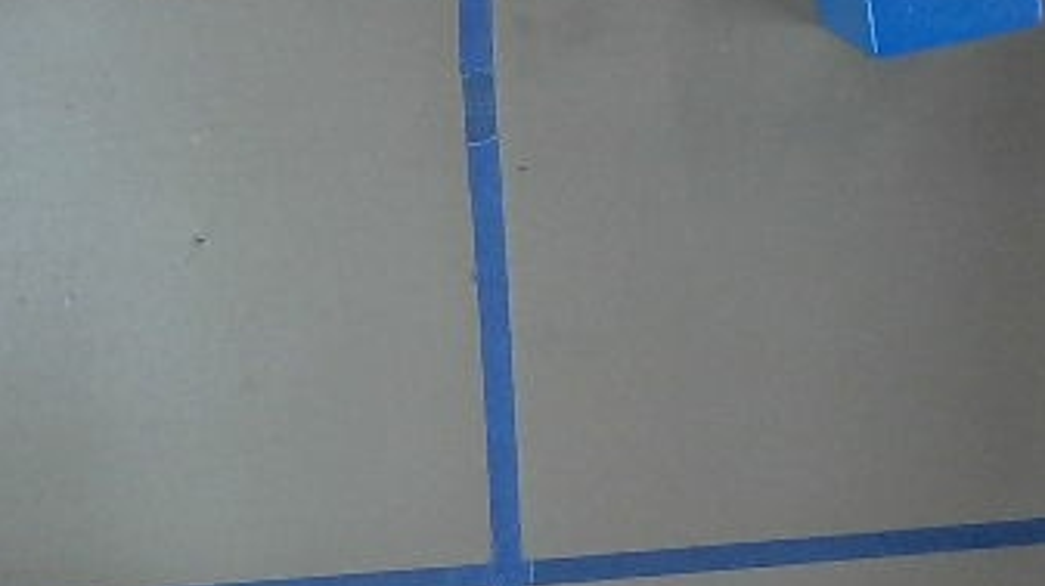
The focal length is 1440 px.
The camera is 0.441 m above the work surface.
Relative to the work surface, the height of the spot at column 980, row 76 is 0.000 m.
